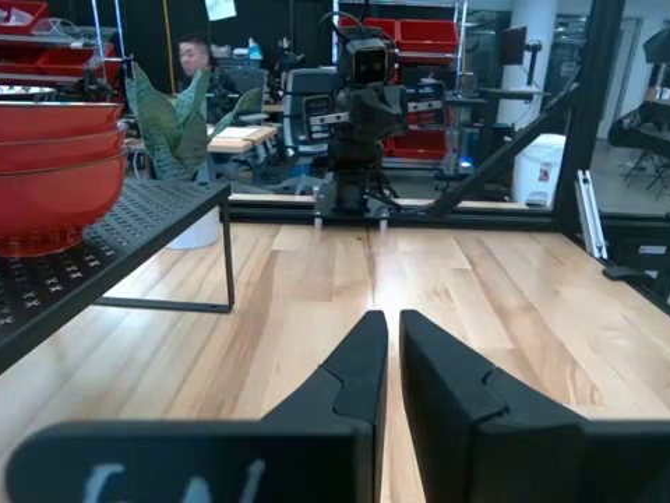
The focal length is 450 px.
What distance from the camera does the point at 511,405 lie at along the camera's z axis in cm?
6.0

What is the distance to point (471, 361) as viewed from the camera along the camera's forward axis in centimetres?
7.5

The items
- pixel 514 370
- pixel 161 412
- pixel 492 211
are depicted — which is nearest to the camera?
pixel 161 412

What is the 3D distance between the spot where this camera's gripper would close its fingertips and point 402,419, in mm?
258

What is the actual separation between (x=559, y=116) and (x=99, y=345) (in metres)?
0.717

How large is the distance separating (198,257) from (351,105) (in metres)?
0.284

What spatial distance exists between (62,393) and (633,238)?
828 millimetres

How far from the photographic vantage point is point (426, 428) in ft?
0.266

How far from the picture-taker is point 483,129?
11.828 feet

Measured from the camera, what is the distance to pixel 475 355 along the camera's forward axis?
77 millimetres

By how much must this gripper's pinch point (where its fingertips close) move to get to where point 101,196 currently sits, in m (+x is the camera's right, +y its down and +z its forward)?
(-0.154, -0.053, 0.165)

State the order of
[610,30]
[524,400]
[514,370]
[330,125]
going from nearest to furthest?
[524,400] → [514,370] → [330,125] → [610,30]

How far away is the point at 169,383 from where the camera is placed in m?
0.376

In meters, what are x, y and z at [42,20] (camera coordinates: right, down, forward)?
(-2.342, -1.852, 3.710)

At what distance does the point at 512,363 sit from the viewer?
1.336ft

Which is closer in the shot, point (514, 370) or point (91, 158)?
point (91, 158)

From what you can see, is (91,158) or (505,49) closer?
(91,158)

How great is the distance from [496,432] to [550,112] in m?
0.783

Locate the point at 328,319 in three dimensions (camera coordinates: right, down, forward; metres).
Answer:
(-0.006, 0.071, 0.478)

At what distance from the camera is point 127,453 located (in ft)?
0.116

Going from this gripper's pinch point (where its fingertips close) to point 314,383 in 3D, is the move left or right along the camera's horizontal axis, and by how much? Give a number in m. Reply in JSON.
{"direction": "left", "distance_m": 0.018}

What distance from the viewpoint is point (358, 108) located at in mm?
550

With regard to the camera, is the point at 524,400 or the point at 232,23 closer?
the point at 524,400

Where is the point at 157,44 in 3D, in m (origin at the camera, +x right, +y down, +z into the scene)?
(-1.455, -1.697, 3.760)

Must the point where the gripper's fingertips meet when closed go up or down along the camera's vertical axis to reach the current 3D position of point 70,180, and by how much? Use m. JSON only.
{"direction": "up", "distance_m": 0.059}

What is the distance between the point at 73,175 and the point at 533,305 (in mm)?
468

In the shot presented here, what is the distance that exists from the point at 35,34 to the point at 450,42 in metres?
3.333
